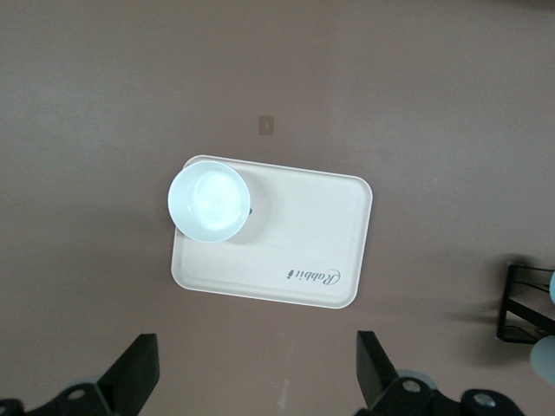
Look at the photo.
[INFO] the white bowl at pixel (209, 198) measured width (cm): 12
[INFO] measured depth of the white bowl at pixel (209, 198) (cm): 53
